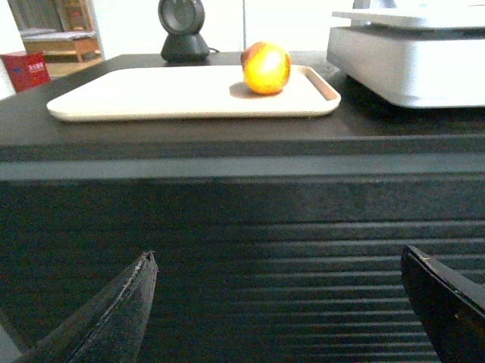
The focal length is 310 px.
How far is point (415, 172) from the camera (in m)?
0.273
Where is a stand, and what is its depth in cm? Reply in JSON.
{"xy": [183, 30], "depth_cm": 61.2}
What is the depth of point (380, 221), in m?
0.296
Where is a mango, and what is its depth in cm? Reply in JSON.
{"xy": [266, 67], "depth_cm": 34.6}
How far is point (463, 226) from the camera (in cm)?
29.8
